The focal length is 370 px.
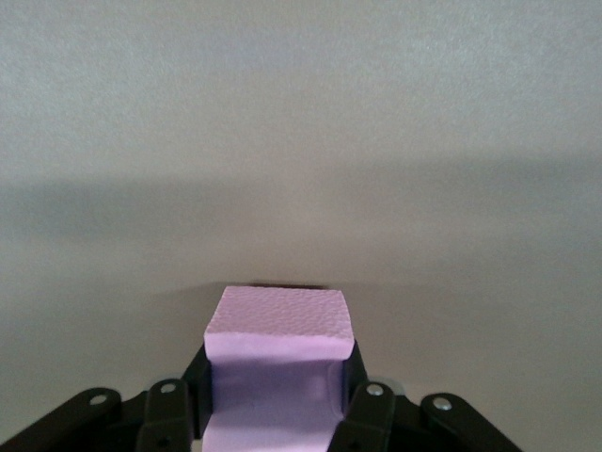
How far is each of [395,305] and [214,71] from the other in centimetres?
15.3

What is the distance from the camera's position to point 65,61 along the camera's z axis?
16.7 cm

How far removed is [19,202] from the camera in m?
0.184

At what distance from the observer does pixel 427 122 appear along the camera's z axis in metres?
0.177

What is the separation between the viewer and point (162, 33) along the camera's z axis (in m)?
0.164

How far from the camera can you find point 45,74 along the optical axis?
168mm

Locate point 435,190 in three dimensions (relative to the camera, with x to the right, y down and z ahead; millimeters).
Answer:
(67, -20, 187)

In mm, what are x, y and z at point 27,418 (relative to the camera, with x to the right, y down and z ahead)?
(-168, 115, 221)

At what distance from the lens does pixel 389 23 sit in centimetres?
16.5

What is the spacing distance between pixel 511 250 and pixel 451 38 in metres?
0.113

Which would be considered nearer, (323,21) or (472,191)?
(323,21)

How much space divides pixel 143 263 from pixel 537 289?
0.715ft

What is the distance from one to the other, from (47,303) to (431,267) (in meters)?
0.212

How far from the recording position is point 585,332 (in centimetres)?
21.1

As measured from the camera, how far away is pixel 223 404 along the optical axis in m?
0.138

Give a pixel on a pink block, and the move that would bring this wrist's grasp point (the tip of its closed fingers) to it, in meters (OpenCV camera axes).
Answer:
(278,321), offset (0.000, -0.025, -0.016)

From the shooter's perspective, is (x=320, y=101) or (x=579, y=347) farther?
(x=579, y=347)

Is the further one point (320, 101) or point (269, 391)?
point (320, 101)
